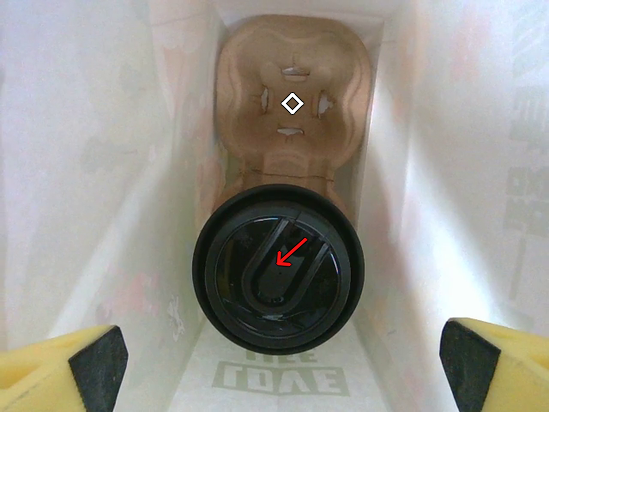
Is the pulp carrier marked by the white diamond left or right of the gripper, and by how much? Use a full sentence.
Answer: Seen from the wrist camera, the pulp carrier marked by the white diamond is offset from the fingertips by 1.0 centimetres right.
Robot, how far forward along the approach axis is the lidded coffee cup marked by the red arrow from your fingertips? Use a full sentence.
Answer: In the gripper's forward direction, the gap from the tips to the lidded coffee cup marked by the red arrow measures 6.4 centimetres.
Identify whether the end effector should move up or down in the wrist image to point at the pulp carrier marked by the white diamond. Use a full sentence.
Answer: The gripper, to aim squarely at the pulp carrier marked by the white diamond, must move in the image up.
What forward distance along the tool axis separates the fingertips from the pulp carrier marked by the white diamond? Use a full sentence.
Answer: The forward offset of the pulp carrier marked by the white diamond from the gripper's fingertips along the tool axis is 20.8 centimetres.
